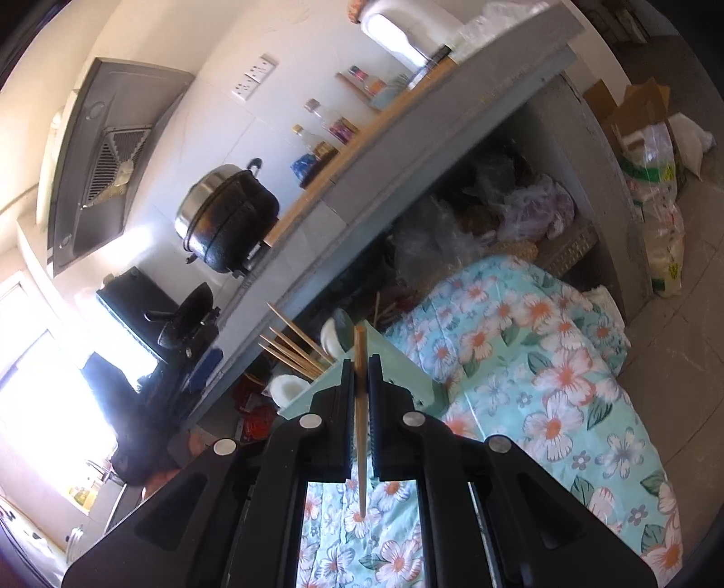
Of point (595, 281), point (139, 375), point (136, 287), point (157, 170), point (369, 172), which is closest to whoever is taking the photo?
point (369, 172)

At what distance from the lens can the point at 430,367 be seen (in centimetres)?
39.4

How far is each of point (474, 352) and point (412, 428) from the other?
293mm

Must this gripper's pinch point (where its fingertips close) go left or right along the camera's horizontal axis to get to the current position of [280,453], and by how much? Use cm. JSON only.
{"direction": "left", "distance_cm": 2.2}

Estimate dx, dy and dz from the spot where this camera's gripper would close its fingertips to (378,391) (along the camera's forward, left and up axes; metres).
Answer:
(-0.035, -0.006, 0.004)

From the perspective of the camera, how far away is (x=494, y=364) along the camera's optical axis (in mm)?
303

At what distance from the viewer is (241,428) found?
3.173 ft

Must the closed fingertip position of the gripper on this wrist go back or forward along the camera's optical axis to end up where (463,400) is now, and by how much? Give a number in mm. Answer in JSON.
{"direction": "forward", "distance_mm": 169}

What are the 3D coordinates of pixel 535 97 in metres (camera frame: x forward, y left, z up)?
(0.308, -0.301, 0.344)

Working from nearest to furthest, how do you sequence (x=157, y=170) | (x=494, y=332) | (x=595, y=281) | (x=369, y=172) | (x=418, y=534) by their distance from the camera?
(x=418, y=534)
(x=494, y=332)
(x=369, y=172)
(x=595, y=281)
(x=157, y=170)

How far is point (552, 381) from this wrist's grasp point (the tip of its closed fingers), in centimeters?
22.6

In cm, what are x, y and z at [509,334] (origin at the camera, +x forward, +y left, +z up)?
(31.3, -19.0, -4.4)

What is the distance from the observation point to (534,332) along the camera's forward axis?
0.288 meters

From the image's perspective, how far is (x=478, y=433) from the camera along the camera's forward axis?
0.255 meters

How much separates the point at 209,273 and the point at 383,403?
4.129ft

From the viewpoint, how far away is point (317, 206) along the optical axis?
396 millimetres

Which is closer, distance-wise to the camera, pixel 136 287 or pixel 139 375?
pixel 136 287

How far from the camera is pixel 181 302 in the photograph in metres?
1.228

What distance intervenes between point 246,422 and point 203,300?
521 mm

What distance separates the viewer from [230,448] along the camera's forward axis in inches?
2.50

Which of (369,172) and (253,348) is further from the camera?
(253,348)

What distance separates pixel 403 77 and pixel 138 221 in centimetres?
131.4

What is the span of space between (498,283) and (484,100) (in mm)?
283

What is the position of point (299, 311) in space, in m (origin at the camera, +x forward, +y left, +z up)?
(0.550, 0.118, -0.026)

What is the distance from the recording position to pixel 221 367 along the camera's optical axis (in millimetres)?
583

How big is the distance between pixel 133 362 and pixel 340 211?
1568 mm

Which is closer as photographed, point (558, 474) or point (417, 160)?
point (558, 474)
